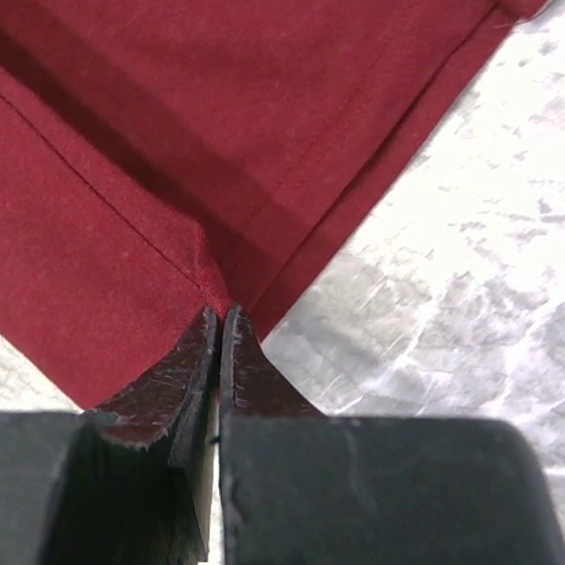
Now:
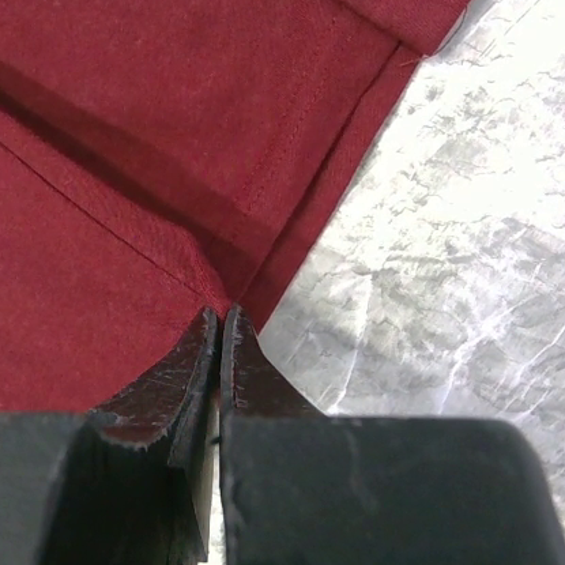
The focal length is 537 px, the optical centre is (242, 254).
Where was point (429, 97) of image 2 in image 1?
[516, 65]
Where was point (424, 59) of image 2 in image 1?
[518, 24]
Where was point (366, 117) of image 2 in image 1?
[452, 77]
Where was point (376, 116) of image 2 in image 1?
[459, 80]
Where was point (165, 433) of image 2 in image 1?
on the gripper
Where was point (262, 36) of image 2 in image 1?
out of view
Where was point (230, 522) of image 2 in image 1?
on the gripper
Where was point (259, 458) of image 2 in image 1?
on the gripper
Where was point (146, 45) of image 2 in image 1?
out of view
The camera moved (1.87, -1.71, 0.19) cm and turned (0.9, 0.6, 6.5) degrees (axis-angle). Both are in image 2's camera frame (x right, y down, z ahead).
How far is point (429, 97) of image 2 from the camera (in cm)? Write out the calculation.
In image 1: (516, 65)
Lens distortion: small
Without the rotation = (516, 65) rotated by (-0.9, -0.6, -6.5) degrees = (485, 46)
Disparity in x = 485 - 429 = 56 px
Pixels from centre = 485 - 242 = 243 px
Depth = (focal length * move right - pixels from centre * move ahead) / disparity = (537 * 1.87 - 243 * 0.19) / 56 = (1004.19 - 46.17) / 56 = 958.02 / 56 = 17.1 cm
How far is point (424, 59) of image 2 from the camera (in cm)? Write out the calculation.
In image 1: (518, 24)
Lens distortion: small
Without the rotation = (518, 24) rotated by (-0.9, -0.6, -6.5) degrees = (482, 6)
Disparity in x = 482 - 424 = 58 px
Pixels from centre = 482 - 242 = 240 px
Depth = (focal length * move right - pixels from centre * move ahead) / disparity = (537 * 1.87 - 240 * 0.19) / 58 = (1004.19 - 45.6) / 58 = 958.59 / 58 = 16.5 cm
